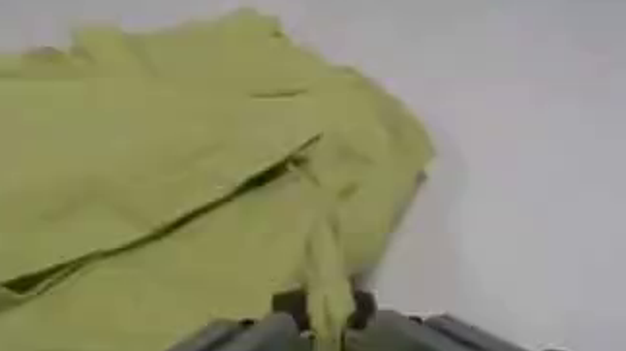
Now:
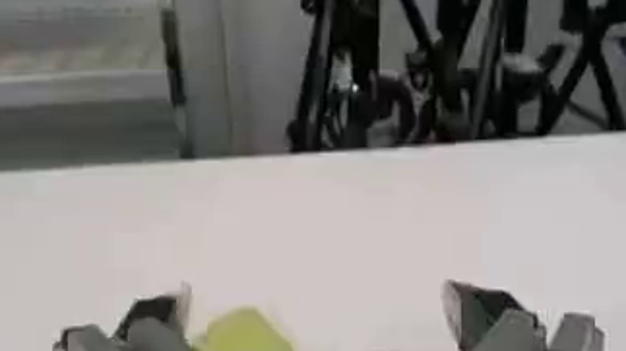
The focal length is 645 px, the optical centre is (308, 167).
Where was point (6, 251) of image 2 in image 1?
[82, 7]
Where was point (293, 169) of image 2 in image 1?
out of view
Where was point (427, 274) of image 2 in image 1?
[361, 17]
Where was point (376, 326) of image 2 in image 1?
[326, 34]
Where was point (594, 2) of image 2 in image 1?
out of view
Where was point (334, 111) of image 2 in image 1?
out of view
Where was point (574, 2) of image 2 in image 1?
out of view
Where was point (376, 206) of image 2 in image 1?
out of view
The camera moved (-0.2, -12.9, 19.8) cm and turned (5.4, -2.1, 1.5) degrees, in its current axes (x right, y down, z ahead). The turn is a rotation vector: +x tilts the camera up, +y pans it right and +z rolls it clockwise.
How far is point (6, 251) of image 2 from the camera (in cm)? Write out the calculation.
Same point in image 1: (82, 7)
Lens distortion: small
With the camera's turn undone = (82, 7) rotated by (-5.4, 2.1, -1.5) degrees = (109, 77)
Shift in y = 77 - 251 = -174 px
Pixels from centre = 77 - 167 = -90 px
Depth = (focal length * move down - pixels from centre * move ahead) / shift = (645 * (-12.9) - (-90) * 19.8) / (-174) = (-8320.5 - (-1782)) / (-174) = -6538.5 / (-174) = 37.6 cm
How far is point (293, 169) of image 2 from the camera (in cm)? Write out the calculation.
Same point in image 1: out of view, so can't triangulate
Depth by eye: about 45.4 cm
